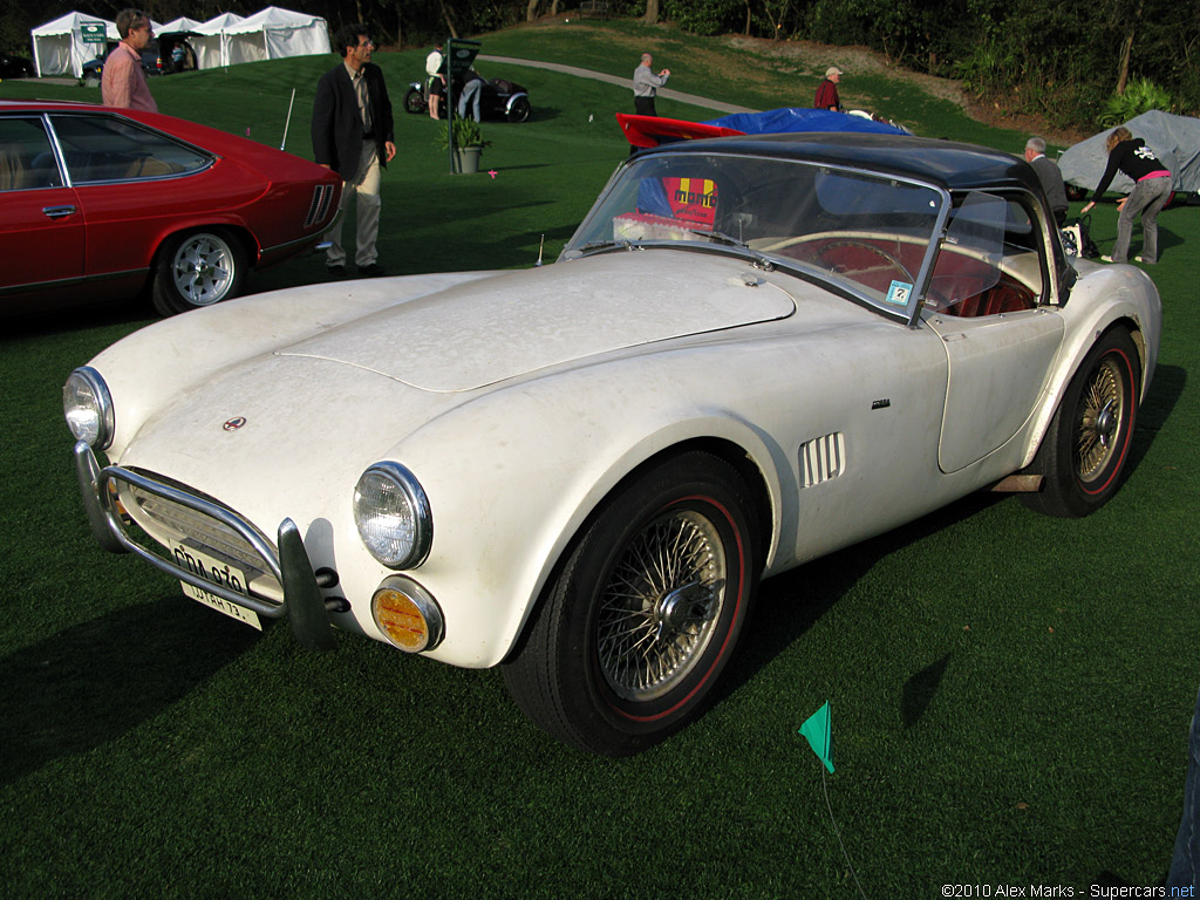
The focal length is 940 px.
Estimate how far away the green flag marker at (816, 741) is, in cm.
211.7
